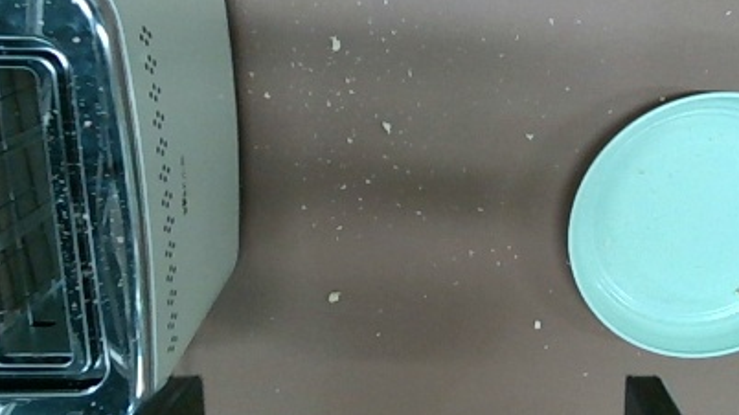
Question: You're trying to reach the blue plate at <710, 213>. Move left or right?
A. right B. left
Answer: A. right

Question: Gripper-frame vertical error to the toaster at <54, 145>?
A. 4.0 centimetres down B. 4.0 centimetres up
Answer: B. 4.0 centimetres up

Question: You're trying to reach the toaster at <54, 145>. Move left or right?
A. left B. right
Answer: A. left

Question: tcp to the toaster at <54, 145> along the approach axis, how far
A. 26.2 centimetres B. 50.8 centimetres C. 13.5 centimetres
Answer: C. 13.5 centimetres

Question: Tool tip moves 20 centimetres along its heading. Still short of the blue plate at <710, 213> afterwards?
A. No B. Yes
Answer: B. Yes

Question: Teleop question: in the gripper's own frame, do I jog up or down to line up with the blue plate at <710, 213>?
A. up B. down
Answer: B. down

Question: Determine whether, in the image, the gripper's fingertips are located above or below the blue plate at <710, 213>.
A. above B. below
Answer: B. below

